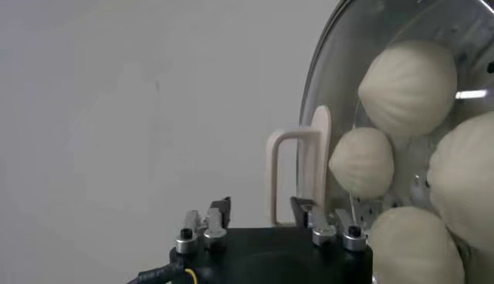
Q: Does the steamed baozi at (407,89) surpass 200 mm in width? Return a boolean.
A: false
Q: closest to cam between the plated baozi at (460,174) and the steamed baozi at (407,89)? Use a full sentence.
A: Of the plated baozi at (460,174) and the steamed baozi at (407,89), nearest the camera position is the plated baozi.
